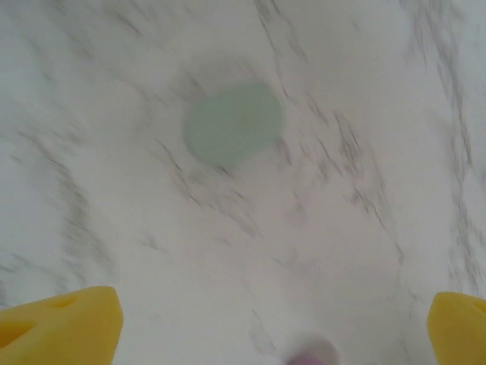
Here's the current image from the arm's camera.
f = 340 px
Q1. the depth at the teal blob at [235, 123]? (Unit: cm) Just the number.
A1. 18.9

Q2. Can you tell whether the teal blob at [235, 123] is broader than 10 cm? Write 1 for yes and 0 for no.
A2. 0

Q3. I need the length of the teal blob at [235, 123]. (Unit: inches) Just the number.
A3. 2.4

